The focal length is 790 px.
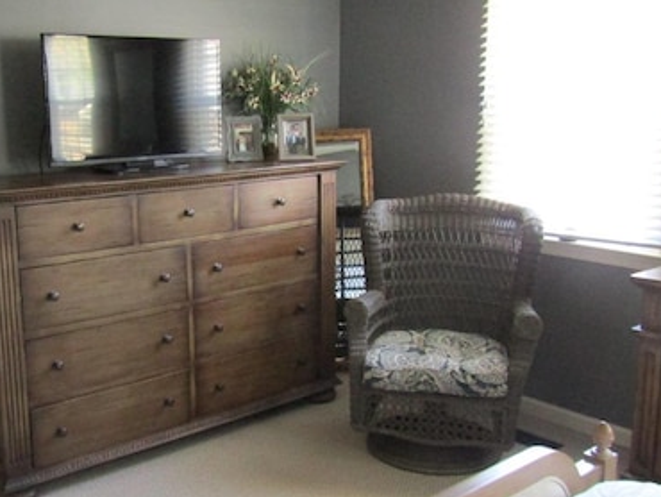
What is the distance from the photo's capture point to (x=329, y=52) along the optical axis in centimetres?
460

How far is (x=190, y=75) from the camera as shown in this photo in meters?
3.60

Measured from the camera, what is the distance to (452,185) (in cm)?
418

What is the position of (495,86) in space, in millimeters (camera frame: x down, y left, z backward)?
(-792, -802, -3958)

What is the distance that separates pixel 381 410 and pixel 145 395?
1.00 m

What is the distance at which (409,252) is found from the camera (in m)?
3.75

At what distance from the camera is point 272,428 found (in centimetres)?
372

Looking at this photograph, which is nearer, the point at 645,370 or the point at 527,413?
the point at 645,370

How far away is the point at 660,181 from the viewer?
11.4 ft

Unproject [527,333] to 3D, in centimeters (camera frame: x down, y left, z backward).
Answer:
(34, -77, -320)

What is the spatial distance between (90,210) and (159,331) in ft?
2.03

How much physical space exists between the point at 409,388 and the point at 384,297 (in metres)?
0.53

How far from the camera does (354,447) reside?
3.55 metres

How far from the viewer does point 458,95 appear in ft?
13.5

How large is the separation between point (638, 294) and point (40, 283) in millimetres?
2511

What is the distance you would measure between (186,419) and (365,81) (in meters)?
2.19

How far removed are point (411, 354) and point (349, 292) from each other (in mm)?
1053

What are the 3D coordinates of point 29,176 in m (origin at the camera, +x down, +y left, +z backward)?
(-0.31, 1.29, -3.25)

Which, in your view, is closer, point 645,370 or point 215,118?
point 645,370

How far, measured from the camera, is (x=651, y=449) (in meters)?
2.98
